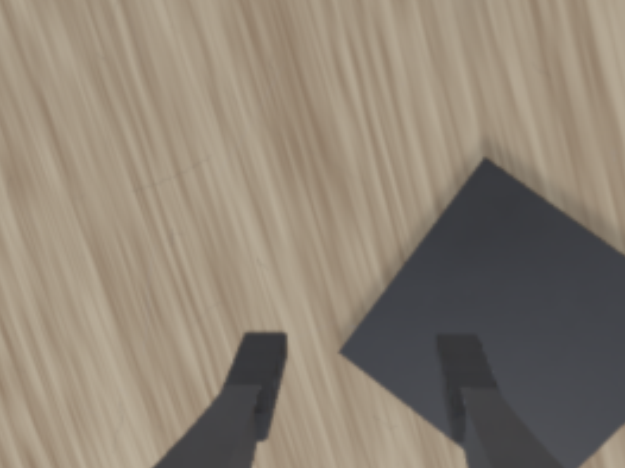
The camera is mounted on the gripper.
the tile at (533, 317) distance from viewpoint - 166 mm.
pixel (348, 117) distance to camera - 175 mm.
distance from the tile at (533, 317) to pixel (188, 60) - 139 mm.
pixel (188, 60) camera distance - 190 mm.
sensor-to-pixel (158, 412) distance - 229 mm.
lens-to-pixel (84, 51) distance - 203 mm.
